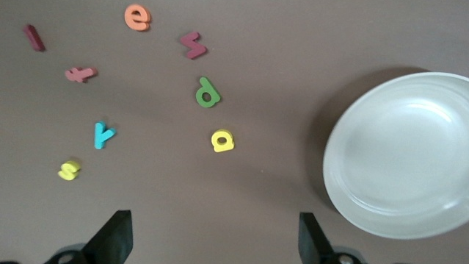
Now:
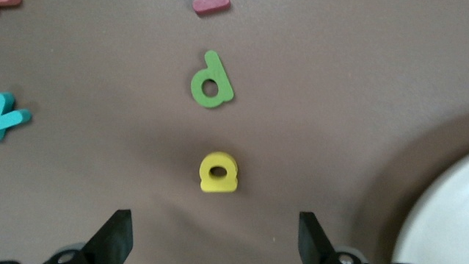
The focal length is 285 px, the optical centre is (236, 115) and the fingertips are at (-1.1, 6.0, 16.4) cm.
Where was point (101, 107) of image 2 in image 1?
[151, 118]
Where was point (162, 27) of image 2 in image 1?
[173, 69]
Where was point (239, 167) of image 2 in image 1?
[233, 135]
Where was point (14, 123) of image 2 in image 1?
[108, 137]
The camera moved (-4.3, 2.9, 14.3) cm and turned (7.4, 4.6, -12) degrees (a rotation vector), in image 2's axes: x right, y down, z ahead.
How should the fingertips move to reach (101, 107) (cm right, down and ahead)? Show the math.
Match in image 1: (151, 118)
Lens distortion: small
Corrected for the turn = (151, 118) rotated by (-7.4, -4.6, 12) degrees = (122, 135)
Disparity in y = 135 - 107 = 28 px
Pixels from centre = 135 - 115 = 20 px
Depth = (focal length × move down - pixels from centre × move ahead) / disparity = (285 × 2.9 - 20 × 14.3) / 28 = (826.5 - 286) / 28 = 540.5 / 28 = 19.3 cm
Right of the camera = (x - centre x) × depth / focal length = (101 - 236) × 19.3 / 285 = -9.1 cm
Down from the camera = (y - centre y) × depth / focal length = (107 - 115) × 19.3 / 285 = -0.5 cm
From the fingertips = (right, down, depth) - fingertips = (-9.1, -0.5, 19.3) - (-1.1, 6.0, 16.4) = (-8.0, -6.5, 2.9) cm
Would closing now pinch that exact spot? no
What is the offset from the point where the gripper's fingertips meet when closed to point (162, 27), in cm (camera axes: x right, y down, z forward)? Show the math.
Match in image 1: (173, 69)
Lens distortion: small
Corrected for the turn = (173, 69) rotated by (-7.4, -4.6, 12) degrees = (157, 91)
Disparity in y = 91 - 27 = 64 px
Pixels from centre = 91 - 115 = -24 px
Depth = (focal length × move down - pixels from centre × move ahead) / disparity = (285 × 2.9 - (-24) × 14.3) / 64 = (826.5 - (-343.2)) / 64 = 1169.7 / 64 = 18.3 cm
Right of the camera = (x - centre x) × depth / focal length = (162 - 236) × 18.3 / 285 = -4.8 cm
Down from the camera = (y - centre y) × depth / focal length = (27 - 115) × 18.3 / 285 = -5.7 cm
From the fingertips = (right, down, depth) - fingertips = (-4.8, -5.7, 18.3) - (-1.1, 6.0, 16.4) = (-3.7, -11.7, 1.9) cm
Would closing now pinch that exact spot? no
